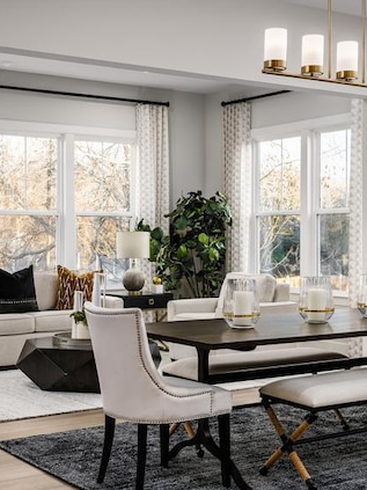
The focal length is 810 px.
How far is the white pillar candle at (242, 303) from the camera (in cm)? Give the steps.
Opposite edges: (243, 291), (243, 316)
Actual size ≈ 12.5 cm
Apparent size = 316 - 291 = 25 px
Depth = focal length * actual size / apparent size = 810 * 12.5 / 25 = 405.0 cm
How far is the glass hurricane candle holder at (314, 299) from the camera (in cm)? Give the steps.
Opposite edges: (316, 276), (316, 323)
Actual size ≈ 25.8 cm
Apparent size = 323 - 276 = 47 px
Depth = focal length * actual size / apparent size = 810 * 25.8 / 47 = 444.6 cm
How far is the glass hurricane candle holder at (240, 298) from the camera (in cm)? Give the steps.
Opposite edges: (240, 274), (240, 328)
Actual size ≈ 27.4 cm
Apparent size = 328 - 274 = 54 px
Depth = focal length * actual size / apparent size = 810 * 27.4 / 54 = 411.0 cm
